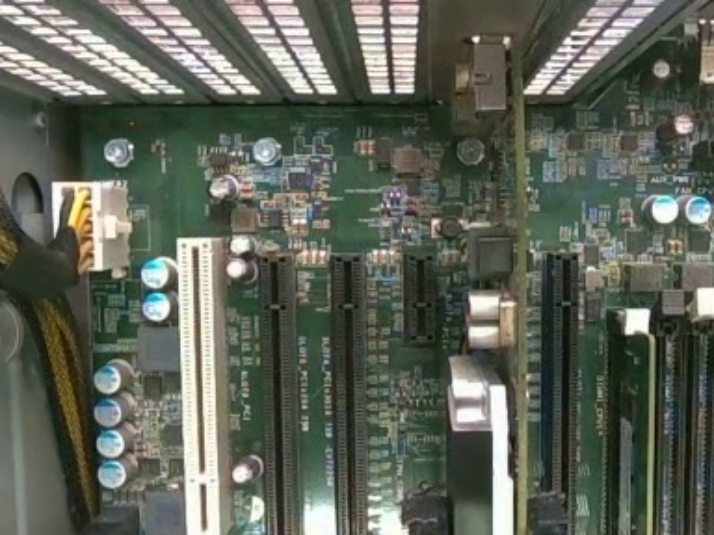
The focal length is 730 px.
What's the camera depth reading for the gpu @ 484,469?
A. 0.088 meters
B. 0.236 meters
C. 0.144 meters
C. 0.144 meters
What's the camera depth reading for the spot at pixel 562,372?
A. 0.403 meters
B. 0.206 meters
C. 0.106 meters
B. 0.206 meters
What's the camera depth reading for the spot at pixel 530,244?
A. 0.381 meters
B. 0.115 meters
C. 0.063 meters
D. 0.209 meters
D. 0.209 meters
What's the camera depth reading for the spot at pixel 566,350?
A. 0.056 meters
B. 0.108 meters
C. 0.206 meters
C. 0.206 meters
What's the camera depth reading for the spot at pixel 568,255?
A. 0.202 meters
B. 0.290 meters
A. 0.202 meters
